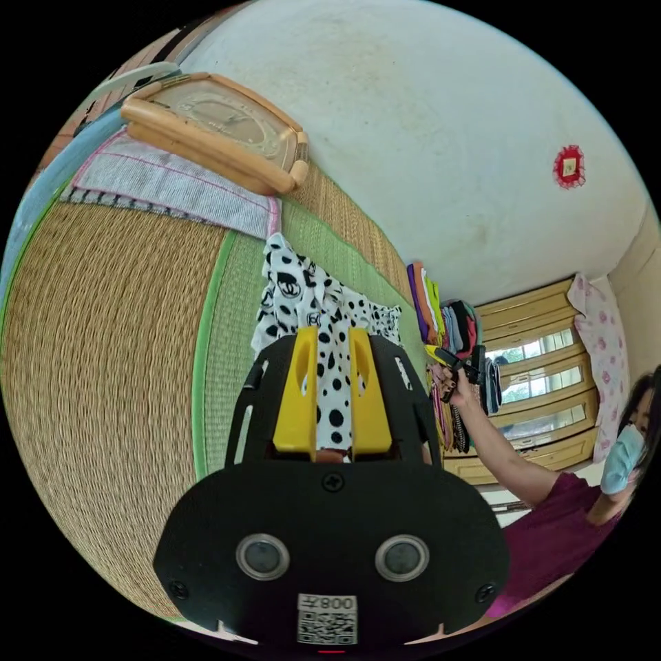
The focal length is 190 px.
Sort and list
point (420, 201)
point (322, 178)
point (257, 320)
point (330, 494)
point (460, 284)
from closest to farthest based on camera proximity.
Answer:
point (330, 494) → point (257, 320) → point (322, 178) → point (420, 201) → point (460, 284)

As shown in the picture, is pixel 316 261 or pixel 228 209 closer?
pixel 228 209

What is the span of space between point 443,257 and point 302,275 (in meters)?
1.092

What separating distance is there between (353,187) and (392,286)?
1.386 feet

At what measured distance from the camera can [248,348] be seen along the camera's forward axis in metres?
0.242

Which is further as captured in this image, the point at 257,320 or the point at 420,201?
the point at 420,201

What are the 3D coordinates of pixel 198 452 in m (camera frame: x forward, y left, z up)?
(0.158, 0.146, -0.127)

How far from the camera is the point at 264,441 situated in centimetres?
6.2

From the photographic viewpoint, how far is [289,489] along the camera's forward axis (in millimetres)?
45

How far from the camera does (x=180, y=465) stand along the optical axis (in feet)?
0.449

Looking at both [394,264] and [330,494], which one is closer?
[330,494]

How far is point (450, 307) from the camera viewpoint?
148.9cm

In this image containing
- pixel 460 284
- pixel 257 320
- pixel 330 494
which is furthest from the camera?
pixel 460 284

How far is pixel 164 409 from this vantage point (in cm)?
14.6

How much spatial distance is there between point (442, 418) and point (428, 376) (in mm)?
222

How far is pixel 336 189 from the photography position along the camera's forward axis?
56.7 centimetres

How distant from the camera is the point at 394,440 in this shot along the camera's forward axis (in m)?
0.063

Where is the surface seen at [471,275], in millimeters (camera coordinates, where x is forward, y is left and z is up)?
(1191, -1042, 452)

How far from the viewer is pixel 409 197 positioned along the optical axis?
62.8 cm

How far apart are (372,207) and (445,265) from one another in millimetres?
700

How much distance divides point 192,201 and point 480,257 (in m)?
1.440

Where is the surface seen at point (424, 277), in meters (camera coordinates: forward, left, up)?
(1.008, -0.527, 0.334)

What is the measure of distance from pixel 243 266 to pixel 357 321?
0.294 metres
